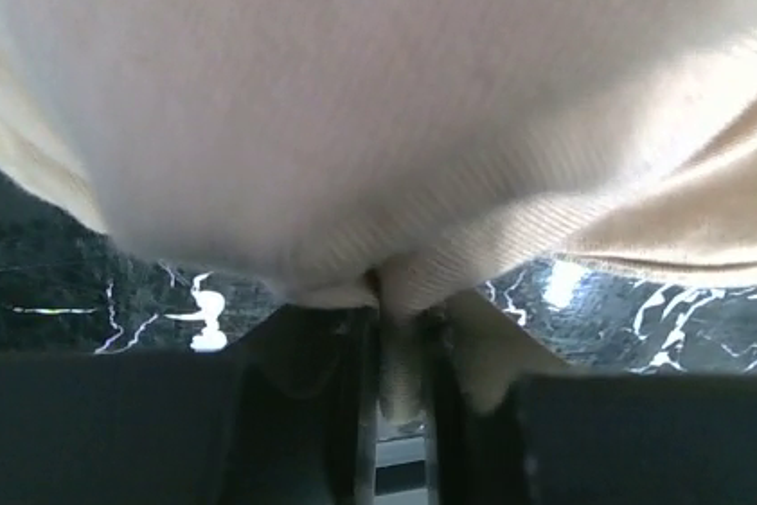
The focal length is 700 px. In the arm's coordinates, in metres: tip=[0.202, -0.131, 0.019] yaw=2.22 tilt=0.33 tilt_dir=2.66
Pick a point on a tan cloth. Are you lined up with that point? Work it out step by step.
Tan cloth: pixel (545, 20)
Spot straight below the gripper: (386, 207)
Error right in the picture ≈ 0.011 m
Error up in the picture ≈ 0.069 m
Picture right, in the arm's axes = (cos(yaw), sin(yaw)) = (cos(2.22), sin(2.22)) = (-0.605, 0.797)
Picture up, in the arm's axes = (-sin(yaw), cos(yaw)) = (-0.797, -0.605)
Move = error right × picture right + error up × picture up = 0.011 × (-0.605, 0.797) + 0.069 × (-0.797, -0.605) = (-0.062, -0.033) m
New position = tip + move = (0.202, -0.131) + (-0.062, -0.033) = (0.140, -0.164) m
Distance to move = √((-0.062)² + (-0.033)²) = 0.070 m
Lined up (within 0.02 m)? 0.070 ≥ 0.02, so no
